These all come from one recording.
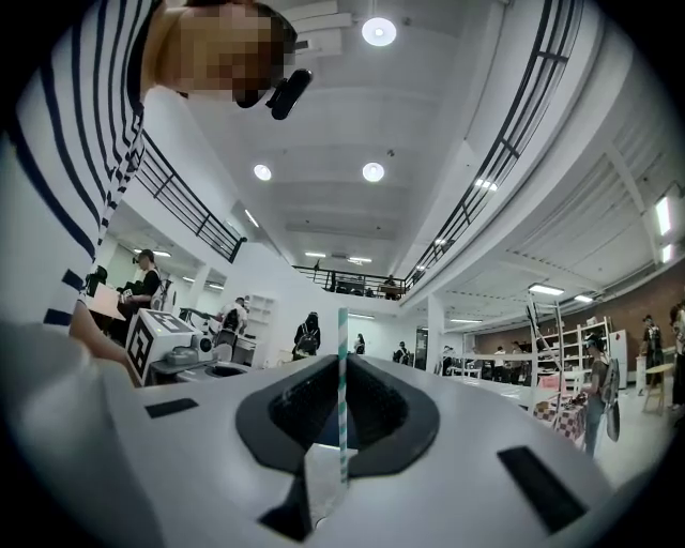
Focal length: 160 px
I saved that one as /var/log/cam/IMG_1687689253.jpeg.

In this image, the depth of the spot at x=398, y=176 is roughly 4.36 metres.
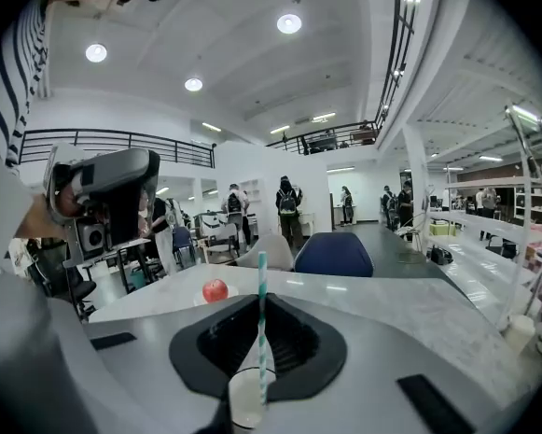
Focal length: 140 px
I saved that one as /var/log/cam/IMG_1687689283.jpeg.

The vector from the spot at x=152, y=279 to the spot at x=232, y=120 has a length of 7.24 metres.
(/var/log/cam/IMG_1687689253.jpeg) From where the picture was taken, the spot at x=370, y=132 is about 3.34 metres away.
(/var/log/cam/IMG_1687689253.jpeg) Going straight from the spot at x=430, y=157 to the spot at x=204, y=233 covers 6.34 metres.
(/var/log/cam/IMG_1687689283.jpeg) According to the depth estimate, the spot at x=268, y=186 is 4.10 metres from the camera.
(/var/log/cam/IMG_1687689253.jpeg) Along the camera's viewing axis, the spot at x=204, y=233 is 3.59 metres out.
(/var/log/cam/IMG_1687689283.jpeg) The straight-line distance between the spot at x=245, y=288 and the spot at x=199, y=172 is 5.08 metres.
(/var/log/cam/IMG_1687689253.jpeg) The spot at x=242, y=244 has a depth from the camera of 4.94 metres.
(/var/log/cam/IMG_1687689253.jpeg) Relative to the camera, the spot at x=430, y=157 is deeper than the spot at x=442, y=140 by 0.67 metres.
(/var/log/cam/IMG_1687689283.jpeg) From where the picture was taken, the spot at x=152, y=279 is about 2.01 metres away.
